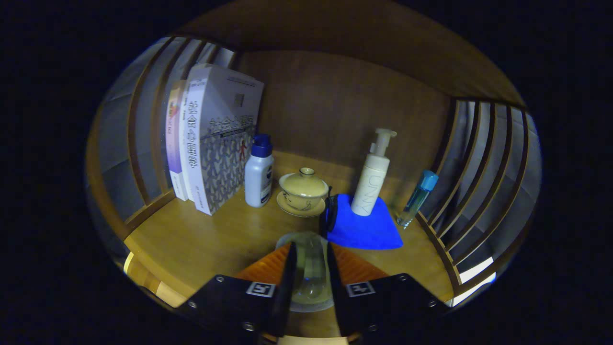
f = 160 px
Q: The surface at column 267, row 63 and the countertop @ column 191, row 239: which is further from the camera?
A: The surface at column 267, row 63
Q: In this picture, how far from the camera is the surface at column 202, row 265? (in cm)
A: 12.9 cm
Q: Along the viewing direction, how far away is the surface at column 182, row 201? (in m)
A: 0.215 m
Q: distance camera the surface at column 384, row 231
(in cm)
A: 23.4 cm
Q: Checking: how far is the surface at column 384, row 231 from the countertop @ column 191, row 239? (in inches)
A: 12.0 in
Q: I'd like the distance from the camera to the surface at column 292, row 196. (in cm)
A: 23.8 cm
